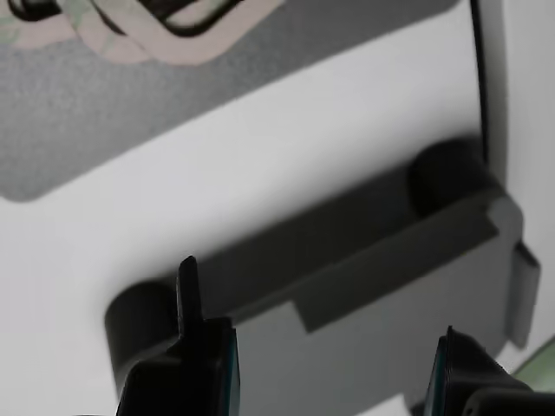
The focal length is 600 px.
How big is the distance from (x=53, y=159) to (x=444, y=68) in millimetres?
205

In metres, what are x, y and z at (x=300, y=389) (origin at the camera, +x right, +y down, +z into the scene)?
(0.008, 0.098, 0.337)

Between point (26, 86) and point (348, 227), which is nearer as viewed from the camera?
point (26, 86)

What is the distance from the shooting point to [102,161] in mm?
263

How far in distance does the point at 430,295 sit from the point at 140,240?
15.6cm

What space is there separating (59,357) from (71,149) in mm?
150

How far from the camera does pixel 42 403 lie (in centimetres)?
35.9

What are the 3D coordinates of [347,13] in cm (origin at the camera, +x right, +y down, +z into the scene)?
(2.7, -9.6, 25.8)

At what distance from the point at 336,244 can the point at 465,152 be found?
95mm

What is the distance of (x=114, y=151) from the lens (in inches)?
10.29

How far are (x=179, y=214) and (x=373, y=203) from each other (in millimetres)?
114

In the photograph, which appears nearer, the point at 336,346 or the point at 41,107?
the point at 41,107

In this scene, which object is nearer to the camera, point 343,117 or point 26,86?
point 26,86

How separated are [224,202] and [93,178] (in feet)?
0.233

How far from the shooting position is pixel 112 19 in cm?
19.7

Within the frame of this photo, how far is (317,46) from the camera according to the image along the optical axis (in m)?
0.264

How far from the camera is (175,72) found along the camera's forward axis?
24.7 centimetres

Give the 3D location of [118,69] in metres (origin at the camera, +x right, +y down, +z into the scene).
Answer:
(-0.071, -0.064, 0.236)

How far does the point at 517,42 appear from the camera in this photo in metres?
0.340

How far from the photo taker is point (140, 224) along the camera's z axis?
0.296 meters

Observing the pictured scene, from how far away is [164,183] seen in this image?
0.285 metres
